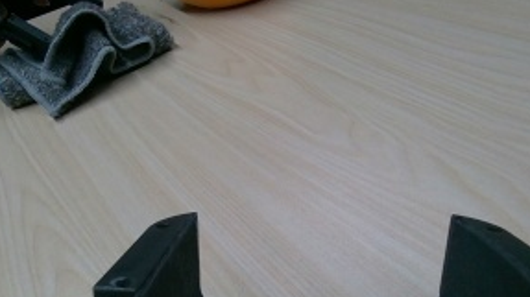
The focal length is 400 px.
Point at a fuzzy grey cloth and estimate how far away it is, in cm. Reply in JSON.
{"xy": [109, 39], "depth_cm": 32.5}
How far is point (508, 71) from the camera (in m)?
0.263
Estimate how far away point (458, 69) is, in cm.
27.4
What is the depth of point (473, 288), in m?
0.089
